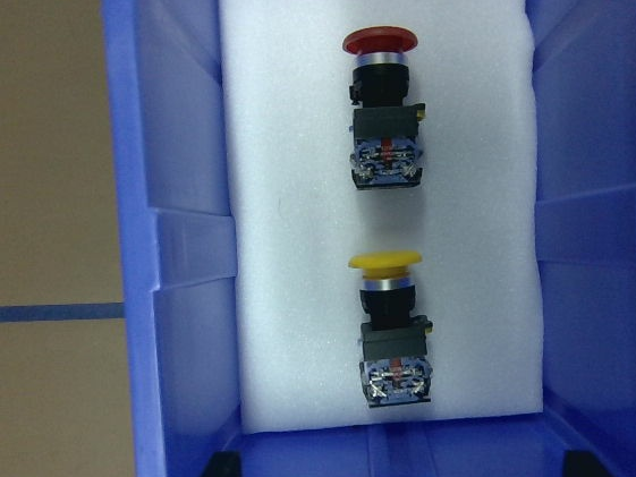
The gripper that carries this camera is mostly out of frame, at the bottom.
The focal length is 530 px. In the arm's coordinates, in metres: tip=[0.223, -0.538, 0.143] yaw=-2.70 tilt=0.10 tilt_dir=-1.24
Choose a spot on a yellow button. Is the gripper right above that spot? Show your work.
Yellow button: at (389, 328)
Going straight down, the gripper lands at: (389, 382)
Error right in the image ≈ 0.001 m
Error up in the image ≈ 0.028 m
Image right, in the arm's axes = (cos(yaw), sin(yaw)) = (cos(-2.70), sin(-2.70)) = (-0.904, -0.427)
Image up, in the arm's axes = (-sin(yaw), cos(yaw)) = (0.427, -0.904)
Move = error right × image right + error up × image up = 0.001 × (-0.904, -0.427) + 0.028 × (0.427, -0.904) = (0.011, -0.026) m
New position = tip + move = (0.223, -0.538) + (0.011, -0.026) = (0.234, -0.564) m
Length of the move = √(0.011² + (-0.026)²) = 0.028 m
Lined up (within 0.02 m)? 0.028 ≥ 0.02, so no
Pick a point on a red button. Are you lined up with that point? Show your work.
Red button: at (384, 107)
Going straight down, the gripper lands at: (389, 382)
Error right in the image ≈ 0.001 m
Error up in the image ≈ 0.139 m
Image right, in the arm's axes = (cos(yaw), sin(yaw)) = (cos(-2.70), sin(-2.70)) = (-0.904, -0.427)
Image up, in the arm's axes = (-sin(yaw), cos(yaw)) = (0.427, -0.904)
Move = error right × image right + error up × image up = 0.001 × (-0.904, -0.427) + 0.139 × (0.427, -0.904) = (0.058, -0.126) m
New position = tip + move = (0.223, -0.538) + (0.058, -0.126) = (0.281, -0.664) m
Length of the move = √(0.058² + (-0.126)²) = 0.139 m
Lined up (within 0.02 m)? 0.139 ≥ 0.02, so no
